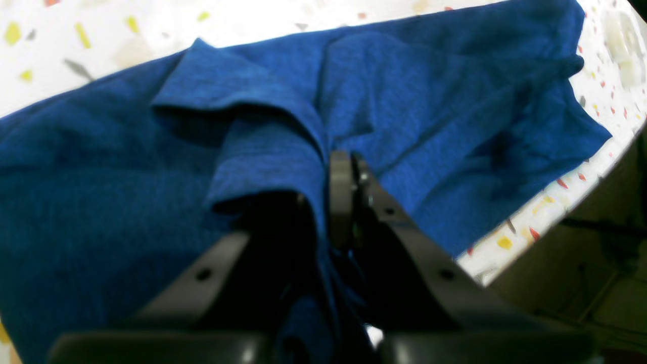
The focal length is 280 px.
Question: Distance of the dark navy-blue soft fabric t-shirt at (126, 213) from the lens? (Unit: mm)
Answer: About 117 mm.

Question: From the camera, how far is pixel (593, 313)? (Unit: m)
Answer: The camera is 1.697 m from pixel (593, 313).

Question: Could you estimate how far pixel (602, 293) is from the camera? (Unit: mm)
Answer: Its depth is about 1761 mm.

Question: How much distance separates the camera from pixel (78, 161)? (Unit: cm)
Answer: The camera is 11.4 cm from pixel (78, 161).

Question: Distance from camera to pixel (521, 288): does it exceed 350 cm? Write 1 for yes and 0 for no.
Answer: 0

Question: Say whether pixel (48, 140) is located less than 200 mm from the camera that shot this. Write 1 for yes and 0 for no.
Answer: 1

